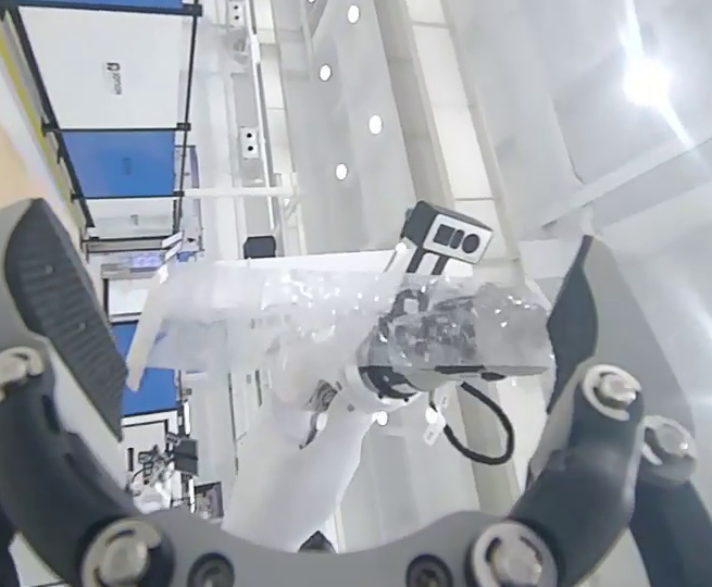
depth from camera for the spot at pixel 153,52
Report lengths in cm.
Roughly 315.3 cm.
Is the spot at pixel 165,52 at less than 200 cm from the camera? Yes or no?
No.
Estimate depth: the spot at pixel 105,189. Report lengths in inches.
Roughly 197.8 in.
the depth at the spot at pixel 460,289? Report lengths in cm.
Roughly 33.4 cm.
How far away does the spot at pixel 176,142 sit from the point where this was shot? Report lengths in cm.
Roughly 435.7 cm.
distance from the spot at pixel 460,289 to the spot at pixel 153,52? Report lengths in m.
Roughly 3.520 m.
